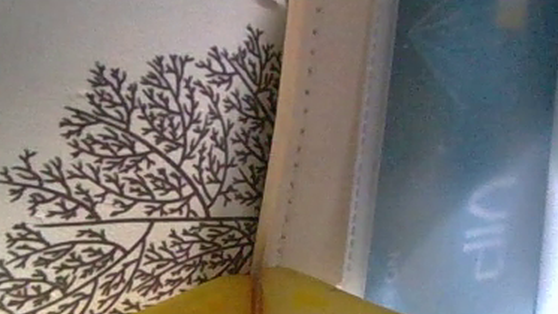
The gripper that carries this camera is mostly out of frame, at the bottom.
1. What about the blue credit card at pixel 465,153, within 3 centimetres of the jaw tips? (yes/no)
no
